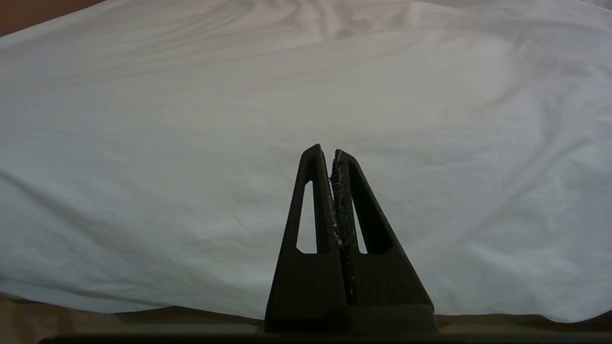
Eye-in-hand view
- The duvet @ (191, 119) or the point at (234, 22), which one's closer? Tell me briefly.
- The duvet @ (191, 119) is nearer.
- Figure out whether the point at (517, 292) or the point at (398, 64) is nearer the camera. Tell me briefly.
- The closer one is the point at (517, 292).
- The point at (70, 130) or the point at (573, 206), farther from camera? Tell me briefly.
- That's the point at (70, 130).
